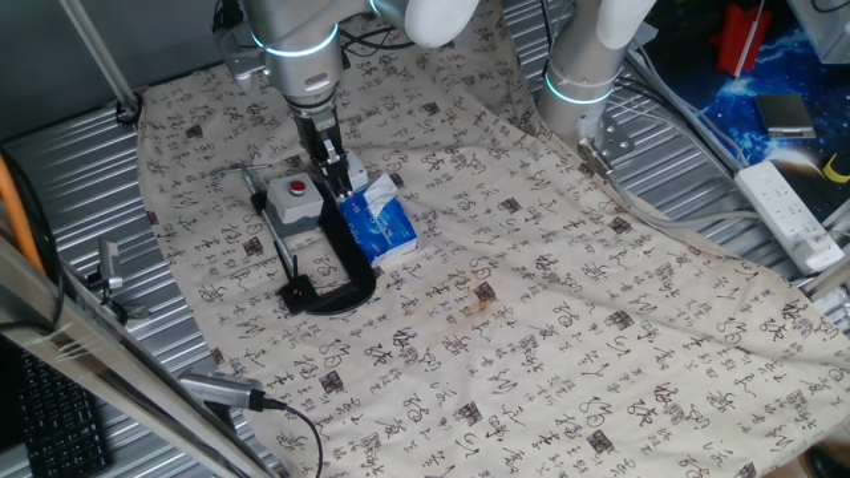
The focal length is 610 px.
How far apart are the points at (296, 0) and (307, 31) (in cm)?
4.3
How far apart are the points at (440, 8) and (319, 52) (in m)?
0.16
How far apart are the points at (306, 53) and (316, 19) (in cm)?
4.8
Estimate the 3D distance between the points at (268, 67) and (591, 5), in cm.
49.8
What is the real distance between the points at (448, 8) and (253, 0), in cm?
20.5
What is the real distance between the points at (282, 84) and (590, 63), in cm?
53.1
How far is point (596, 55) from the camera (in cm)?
99.8
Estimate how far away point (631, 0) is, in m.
0.89
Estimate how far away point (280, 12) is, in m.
0.65
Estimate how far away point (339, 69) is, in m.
0.77
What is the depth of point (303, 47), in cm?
69.3
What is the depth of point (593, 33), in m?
0.96
